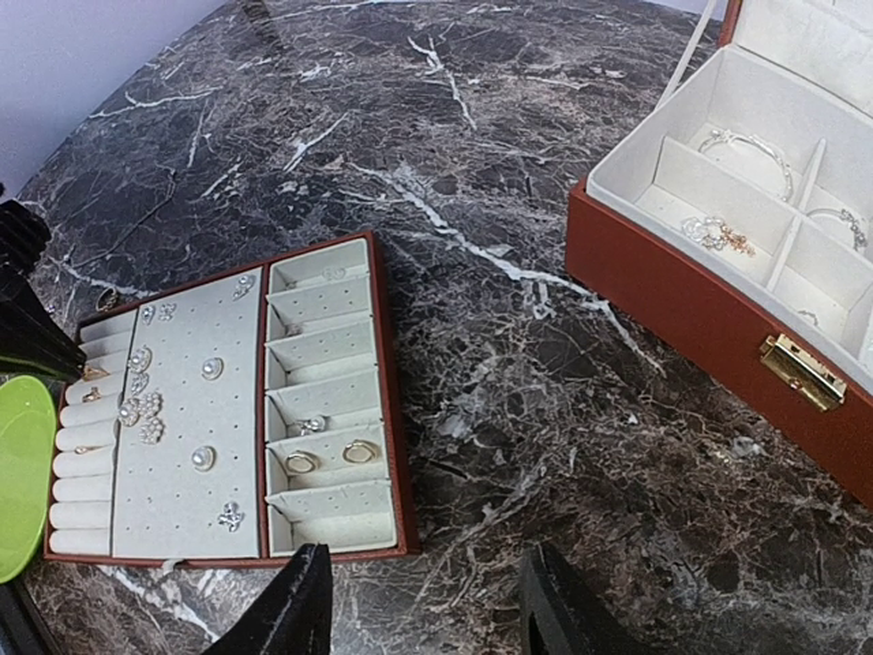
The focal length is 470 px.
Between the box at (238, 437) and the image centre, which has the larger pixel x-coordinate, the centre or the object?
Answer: The centre
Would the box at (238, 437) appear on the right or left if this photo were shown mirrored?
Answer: Right
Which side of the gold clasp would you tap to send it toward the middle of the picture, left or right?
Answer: Right
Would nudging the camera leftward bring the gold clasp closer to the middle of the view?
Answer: No
